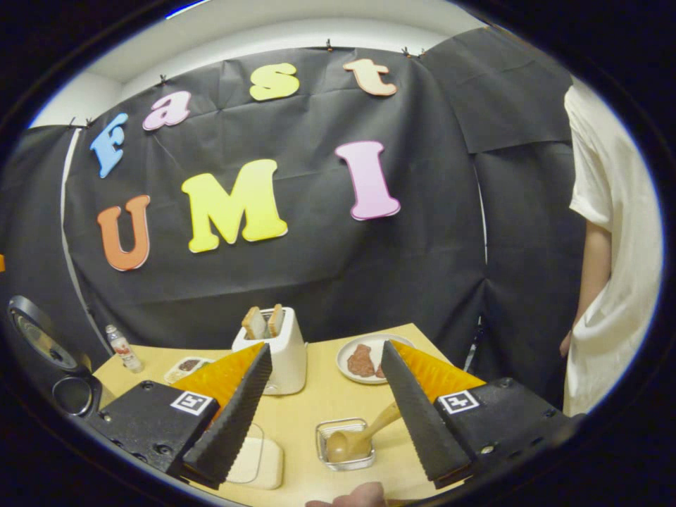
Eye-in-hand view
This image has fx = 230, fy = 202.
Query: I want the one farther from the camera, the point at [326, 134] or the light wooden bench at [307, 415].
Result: point at [326, 134]
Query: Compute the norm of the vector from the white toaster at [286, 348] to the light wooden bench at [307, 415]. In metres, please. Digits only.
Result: 0.175
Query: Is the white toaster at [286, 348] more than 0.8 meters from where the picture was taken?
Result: No.
